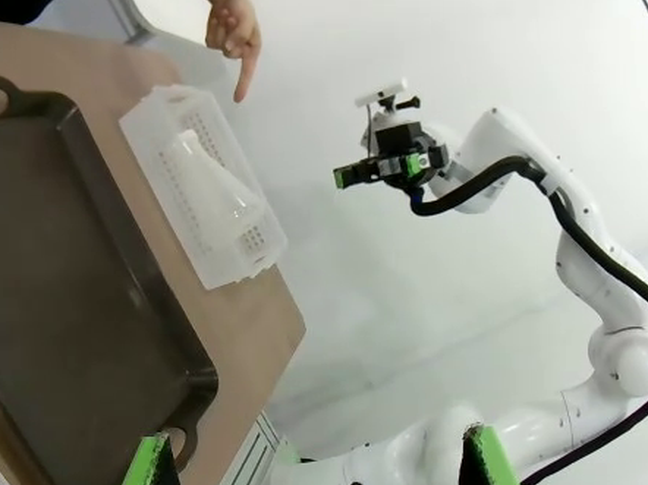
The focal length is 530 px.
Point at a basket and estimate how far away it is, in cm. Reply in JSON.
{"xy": [166, 122], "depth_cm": 64.3}
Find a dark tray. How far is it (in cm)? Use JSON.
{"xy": [62, 308], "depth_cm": 45.1}
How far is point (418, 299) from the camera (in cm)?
161.3
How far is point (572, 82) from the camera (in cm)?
125.2
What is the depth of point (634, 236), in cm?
136.4
